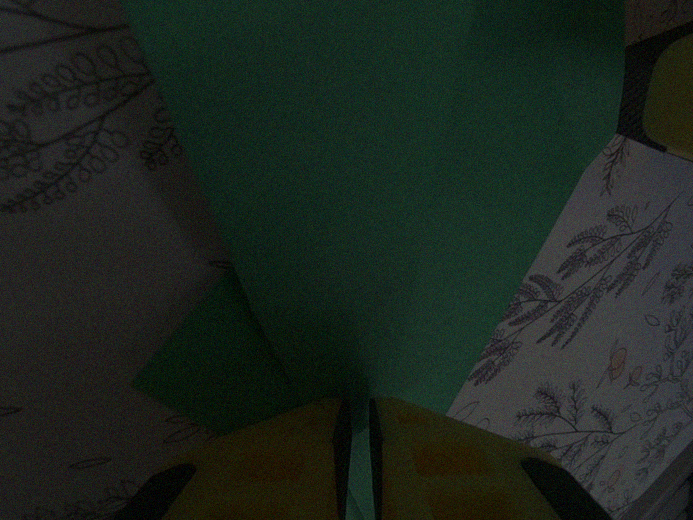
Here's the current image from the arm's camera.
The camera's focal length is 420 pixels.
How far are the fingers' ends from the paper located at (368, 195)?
1.9 inches
